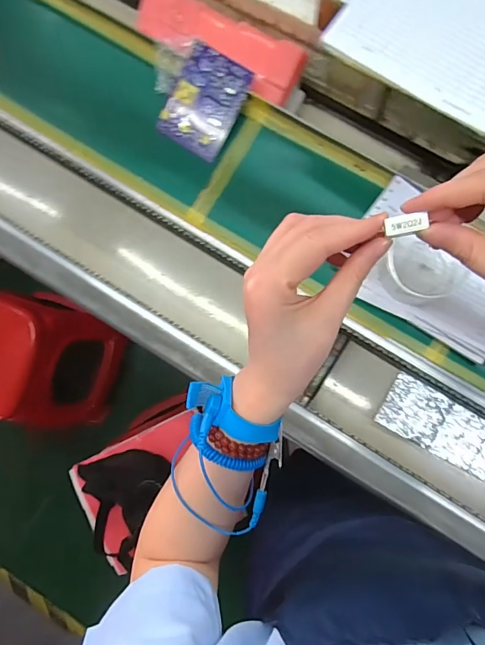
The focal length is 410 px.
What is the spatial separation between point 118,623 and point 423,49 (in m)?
0.624

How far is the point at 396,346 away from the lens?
561 millimetres

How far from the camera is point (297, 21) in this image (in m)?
0.589

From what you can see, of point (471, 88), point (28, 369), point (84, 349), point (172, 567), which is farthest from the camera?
point (84, 349)

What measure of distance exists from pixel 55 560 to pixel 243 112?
143.5 centimetres

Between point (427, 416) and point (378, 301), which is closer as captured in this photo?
point (378, 301)

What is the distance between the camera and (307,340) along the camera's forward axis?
232 millimetres

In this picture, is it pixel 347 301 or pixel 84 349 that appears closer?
pixel 347 301

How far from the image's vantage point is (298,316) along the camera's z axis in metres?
0.226

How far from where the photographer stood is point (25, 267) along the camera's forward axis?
616 mm

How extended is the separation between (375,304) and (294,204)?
0.210 meters

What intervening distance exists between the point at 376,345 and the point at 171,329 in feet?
0.942

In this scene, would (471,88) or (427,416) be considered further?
(427,416)

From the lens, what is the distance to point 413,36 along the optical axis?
48.8 cm

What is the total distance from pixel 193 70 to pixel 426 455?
66.2cm

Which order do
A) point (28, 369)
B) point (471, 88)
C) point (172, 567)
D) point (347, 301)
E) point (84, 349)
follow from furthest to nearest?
1. point (84, 349)
2. point (28, 369)
3. point (471, 88)
4. point (172, 567)
5. point (347, 301)

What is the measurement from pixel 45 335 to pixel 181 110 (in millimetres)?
617

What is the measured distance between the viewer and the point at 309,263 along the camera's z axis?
22.1cm

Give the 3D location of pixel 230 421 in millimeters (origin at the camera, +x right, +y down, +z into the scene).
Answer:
(-8, 67, 271)

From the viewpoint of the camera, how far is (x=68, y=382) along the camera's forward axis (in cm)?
154.6

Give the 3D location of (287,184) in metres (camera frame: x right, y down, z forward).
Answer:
(0.070, -0.210, 0.651)

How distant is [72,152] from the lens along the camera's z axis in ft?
2.034

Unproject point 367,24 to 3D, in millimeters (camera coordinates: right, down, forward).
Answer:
(140, -331, 489)
